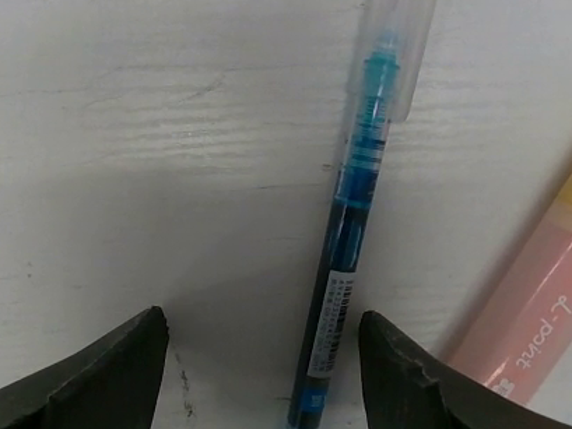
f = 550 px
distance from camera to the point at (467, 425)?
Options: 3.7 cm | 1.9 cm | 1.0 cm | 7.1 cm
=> 7.1 cm
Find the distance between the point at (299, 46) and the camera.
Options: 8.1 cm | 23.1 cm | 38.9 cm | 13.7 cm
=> 13.7 cm
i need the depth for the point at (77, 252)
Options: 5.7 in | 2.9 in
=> 5.7 in
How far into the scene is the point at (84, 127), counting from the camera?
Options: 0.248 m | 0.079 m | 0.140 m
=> 0.140 m
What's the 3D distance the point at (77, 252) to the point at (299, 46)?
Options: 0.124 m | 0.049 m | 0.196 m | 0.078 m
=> 0.078 m
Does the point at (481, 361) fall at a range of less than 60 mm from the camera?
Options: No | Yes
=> No
